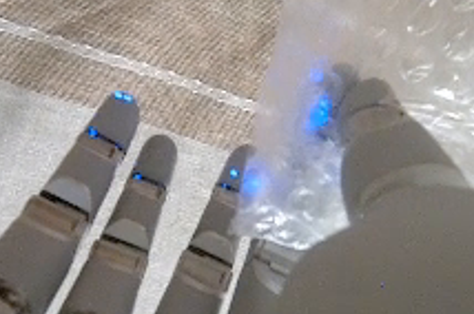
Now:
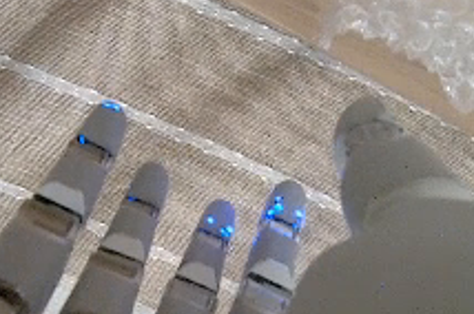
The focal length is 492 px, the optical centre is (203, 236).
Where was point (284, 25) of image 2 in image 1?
out of view
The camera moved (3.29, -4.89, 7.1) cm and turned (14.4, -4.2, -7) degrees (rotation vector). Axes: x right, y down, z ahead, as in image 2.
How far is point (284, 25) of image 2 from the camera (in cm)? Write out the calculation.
Same point in image 1: out of view, so can't triangulate
Depth ≈ 40.9 cm
